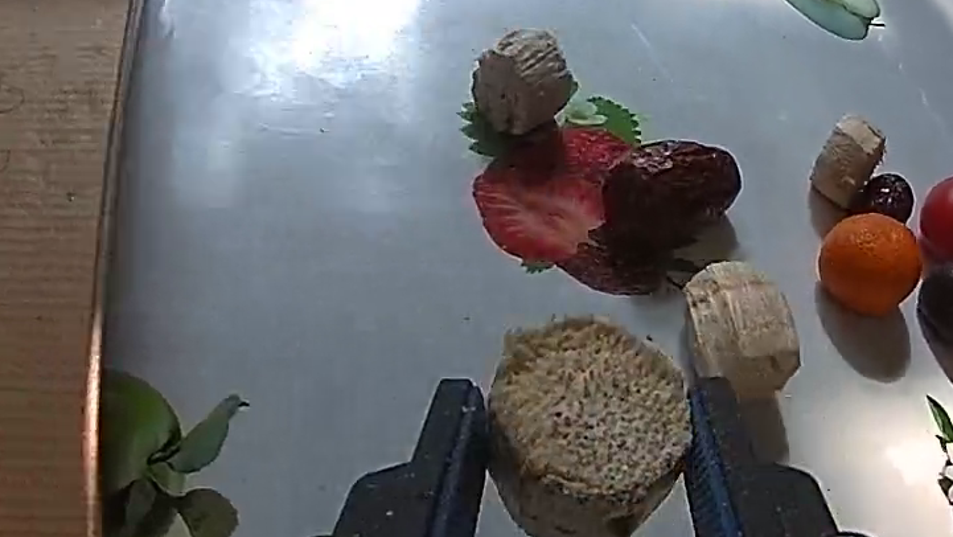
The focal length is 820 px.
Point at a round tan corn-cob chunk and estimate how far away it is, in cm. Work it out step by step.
Location: (586, 446)
Edge pixels: (495, 435), (689, 435)
Size in the image = 689 - 495 = 194 px
Actual size: about 2.7 cm
Depth = focal length * actual size / size in the image = 820 * 2.7 / 194 = 11.4 cm
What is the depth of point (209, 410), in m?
0.17
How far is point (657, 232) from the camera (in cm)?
22.2
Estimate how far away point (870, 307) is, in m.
0.23
